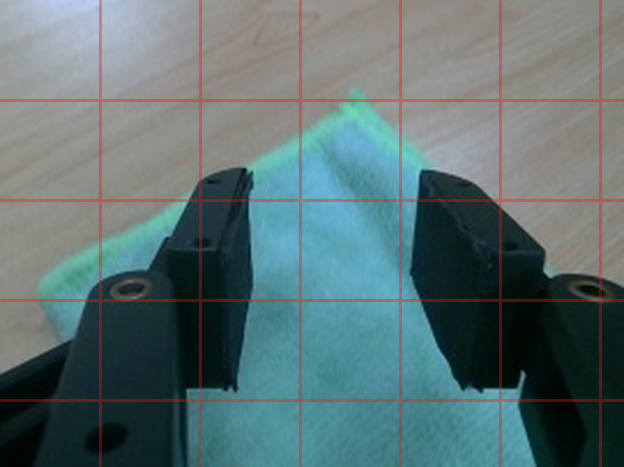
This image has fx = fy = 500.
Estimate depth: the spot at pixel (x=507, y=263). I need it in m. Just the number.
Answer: 0.075
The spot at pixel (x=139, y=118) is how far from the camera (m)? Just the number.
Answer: 0.171
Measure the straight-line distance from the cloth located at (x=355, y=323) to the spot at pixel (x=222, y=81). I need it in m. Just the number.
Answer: 0.101
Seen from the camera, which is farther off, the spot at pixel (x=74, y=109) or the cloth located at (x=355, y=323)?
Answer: spot at pixel (x=74, y=109)
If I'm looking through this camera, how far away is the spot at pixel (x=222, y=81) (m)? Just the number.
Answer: 0.182
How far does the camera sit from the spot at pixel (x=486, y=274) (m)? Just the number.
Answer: 0.076
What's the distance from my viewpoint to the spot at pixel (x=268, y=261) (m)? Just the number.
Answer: 0.145
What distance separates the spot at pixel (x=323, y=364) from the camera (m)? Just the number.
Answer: 0.136
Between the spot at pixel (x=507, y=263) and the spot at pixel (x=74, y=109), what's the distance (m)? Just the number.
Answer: 0.153
